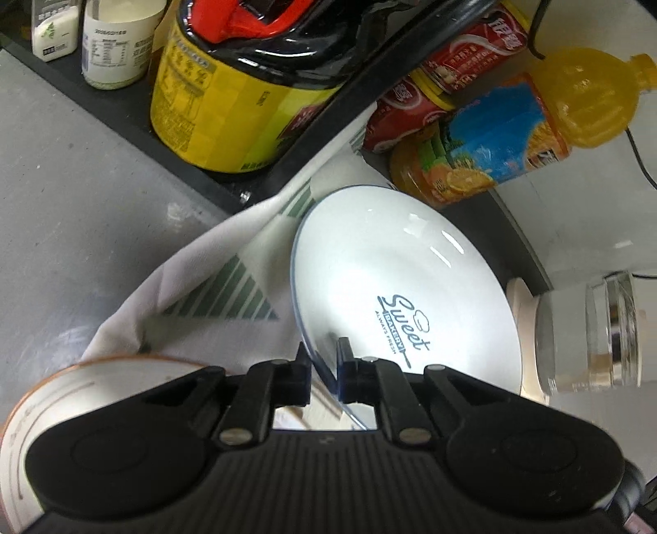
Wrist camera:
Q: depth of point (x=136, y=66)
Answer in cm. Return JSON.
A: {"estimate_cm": 13.6}
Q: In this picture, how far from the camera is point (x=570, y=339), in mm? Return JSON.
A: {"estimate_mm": 259}
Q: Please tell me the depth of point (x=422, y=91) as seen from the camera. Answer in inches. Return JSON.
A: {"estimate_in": 7.8}
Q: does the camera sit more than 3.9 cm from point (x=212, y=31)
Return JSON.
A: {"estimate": true}
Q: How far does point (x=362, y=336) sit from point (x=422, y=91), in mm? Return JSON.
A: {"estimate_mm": 188}
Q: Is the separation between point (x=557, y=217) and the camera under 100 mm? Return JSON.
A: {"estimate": false}
